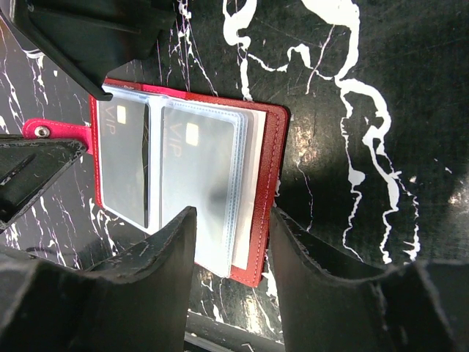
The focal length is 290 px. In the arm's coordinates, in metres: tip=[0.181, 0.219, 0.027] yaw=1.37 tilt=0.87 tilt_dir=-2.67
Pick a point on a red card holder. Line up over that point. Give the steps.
Red card holder: pixel (275, 126)
Where the gripper would land: (241, 213)
Error right in the image ~ 0.016 m
Error up in the image ~ 0.045 m
Image right, in the arm's axes = (cos(yaw), sin(yaw)) = (cos(1.37), sin(1.37)) = (0.199, 0.980)
Image up, in the arm's axes = (-sin(yaw), cos(yaw)) = (-0.980, 0.199)
Move = error right * image right + error up * image up = 0.016 * (0.199, 0.980) + 0.045 * (-0.980, 0.199) = (-0.041, 0.025) m
Target = tip + move = (0.181, 0.219) + (-0.041, 0.025) = (0.140, 0.244) m
Distance to move = sqrt((-0.041)**2 + 0.025**2) = 0.048 m
Lined up already (within 0.02 m)? 0.048 >= 0.02, so no
